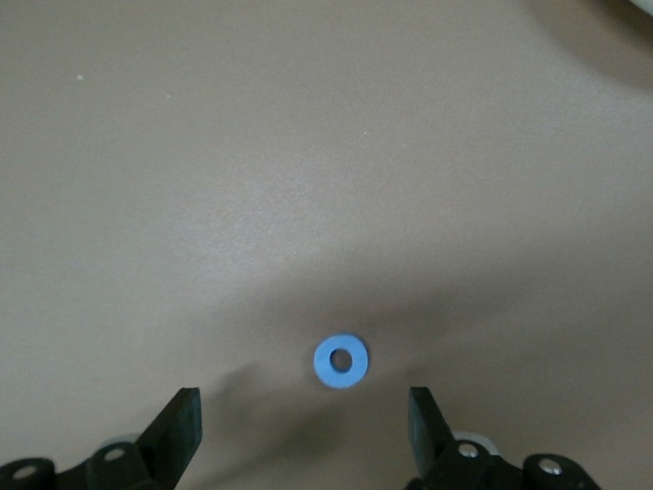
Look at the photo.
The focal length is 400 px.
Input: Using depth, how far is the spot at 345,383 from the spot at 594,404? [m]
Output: 0.124 m
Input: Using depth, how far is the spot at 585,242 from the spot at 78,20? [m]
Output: 0.275 m
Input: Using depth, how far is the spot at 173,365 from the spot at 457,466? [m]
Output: 0.140 m
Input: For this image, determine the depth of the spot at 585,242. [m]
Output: 0.196 m
